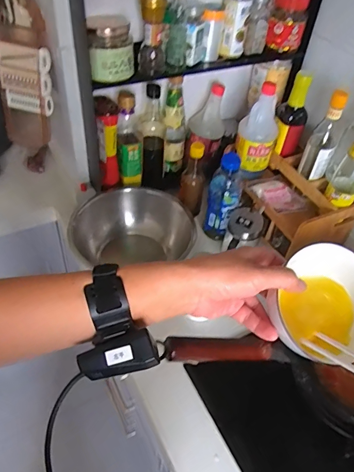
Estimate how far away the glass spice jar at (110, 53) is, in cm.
68.6
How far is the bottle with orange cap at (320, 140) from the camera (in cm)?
80.9
